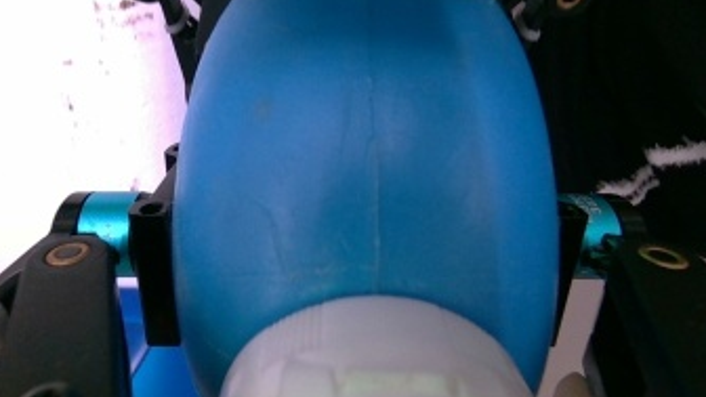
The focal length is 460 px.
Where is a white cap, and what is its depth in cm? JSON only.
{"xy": [377, 366], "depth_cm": 5.0}
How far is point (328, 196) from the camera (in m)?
0.063
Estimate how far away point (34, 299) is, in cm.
6.3
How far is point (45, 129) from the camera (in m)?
0.334
